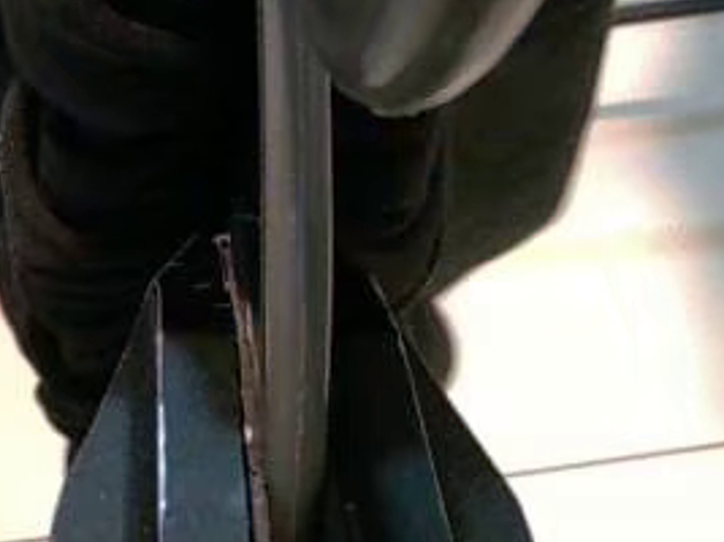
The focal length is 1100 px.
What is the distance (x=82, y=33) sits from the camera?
87 millimetres

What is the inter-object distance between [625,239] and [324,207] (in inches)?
33.06

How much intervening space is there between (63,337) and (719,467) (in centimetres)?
74.2

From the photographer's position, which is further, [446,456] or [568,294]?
[568,294]

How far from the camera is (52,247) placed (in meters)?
0.113

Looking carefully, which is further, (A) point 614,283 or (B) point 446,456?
(A) point 614,283

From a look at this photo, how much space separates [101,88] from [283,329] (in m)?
0.030

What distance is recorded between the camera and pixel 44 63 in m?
0.090

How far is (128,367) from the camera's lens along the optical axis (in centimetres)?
7.7

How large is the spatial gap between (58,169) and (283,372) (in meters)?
0.041

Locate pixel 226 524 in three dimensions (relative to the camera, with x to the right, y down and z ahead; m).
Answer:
(-0.008, 0.015, 0.070)

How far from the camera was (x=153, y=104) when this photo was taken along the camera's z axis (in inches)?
3.67

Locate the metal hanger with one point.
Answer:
[296, 185]

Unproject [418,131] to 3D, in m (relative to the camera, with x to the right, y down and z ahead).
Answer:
(0.005, -0.014, 0.109)

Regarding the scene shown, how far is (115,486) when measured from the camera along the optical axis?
71 millimetres

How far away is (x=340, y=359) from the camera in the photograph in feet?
0.267

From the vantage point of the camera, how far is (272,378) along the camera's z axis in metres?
0.076

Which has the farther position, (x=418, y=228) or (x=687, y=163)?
(x=687, y=163)
